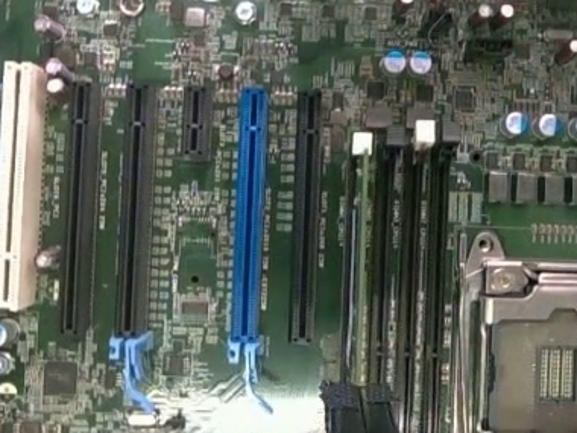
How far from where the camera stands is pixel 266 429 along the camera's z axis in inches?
8.86

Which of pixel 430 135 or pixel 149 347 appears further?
pixel 149 347

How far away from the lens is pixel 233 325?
0.215m

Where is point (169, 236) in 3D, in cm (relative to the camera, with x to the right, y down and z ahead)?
(-4.4, 0.7, 22.5)

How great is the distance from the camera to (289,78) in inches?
8.72

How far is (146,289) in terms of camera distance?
22.3 centimetres

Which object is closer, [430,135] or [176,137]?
[430,135]

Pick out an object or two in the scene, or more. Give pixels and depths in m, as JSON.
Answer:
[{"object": "empty CPU socket", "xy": [553, 362], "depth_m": 0.218}, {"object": "ram", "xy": [357, 249], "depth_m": 0.221}]

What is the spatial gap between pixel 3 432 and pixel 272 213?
0.126 metres

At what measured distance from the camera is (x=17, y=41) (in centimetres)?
22.4

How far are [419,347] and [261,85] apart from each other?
0.113 m

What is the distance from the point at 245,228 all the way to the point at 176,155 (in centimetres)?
3.9

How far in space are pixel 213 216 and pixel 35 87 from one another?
0.077 metres

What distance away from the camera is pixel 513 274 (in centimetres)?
21.6

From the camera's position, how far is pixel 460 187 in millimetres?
220

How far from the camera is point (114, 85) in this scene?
0.732ft

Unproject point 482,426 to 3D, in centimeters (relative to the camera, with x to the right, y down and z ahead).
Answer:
(7.1, 7.7, 21.9)
